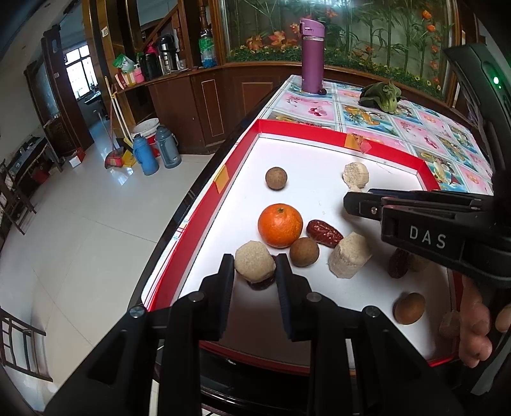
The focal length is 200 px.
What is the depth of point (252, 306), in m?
0.126
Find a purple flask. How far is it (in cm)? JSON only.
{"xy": [313, 69], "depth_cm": 40.7}
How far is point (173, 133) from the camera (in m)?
1.492
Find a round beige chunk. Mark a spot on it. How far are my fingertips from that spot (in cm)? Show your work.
Where the fingertips would meet: at (252, 262), depth ~ 13.1 cm
Round beige chunk: at (255, 262), depth ~ 11.4 cm
Forward = object depth - fingertip depth = 11.4 - 13.1 = -1.7 cm
Right of the fingertips ~ 0.1 cm
Down from the fingertips ~ -0.4 cm
Straight-line distance = sqrt(forward**2 + right**2 + down**2) = sqrt((-1.7)**2 + 0.1**2 + (-0.4)**2) = 1.7 cm
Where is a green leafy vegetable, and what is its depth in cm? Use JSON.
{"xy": [382, 98], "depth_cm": 36.0}
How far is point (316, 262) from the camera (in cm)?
14.4
